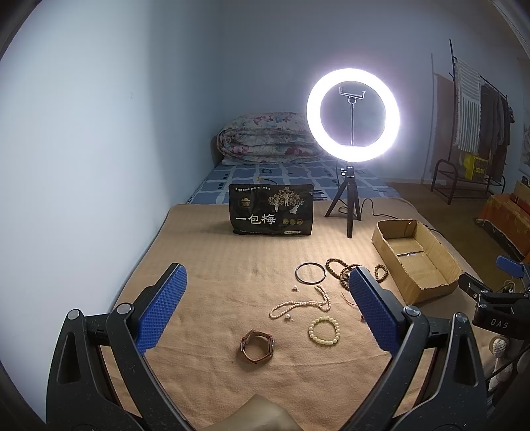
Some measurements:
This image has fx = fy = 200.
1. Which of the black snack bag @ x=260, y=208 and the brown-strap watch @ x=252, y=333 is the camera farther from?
the black snack bag
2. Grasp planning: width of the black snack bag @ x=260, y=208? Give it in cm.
Approximately 14.2 cm.
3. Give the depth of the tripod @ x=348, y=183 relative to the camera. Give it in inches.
Depth: 22.1 in.
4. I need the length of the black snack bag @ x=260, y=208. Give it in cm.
23.5 cm, roughly.
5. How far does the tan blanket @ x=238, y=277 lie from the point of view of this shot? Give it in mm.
Maybe 442 mm.
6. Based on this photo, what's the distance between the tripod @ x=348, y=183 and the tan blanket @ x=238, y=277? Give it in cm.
It's about 40.1 cm.
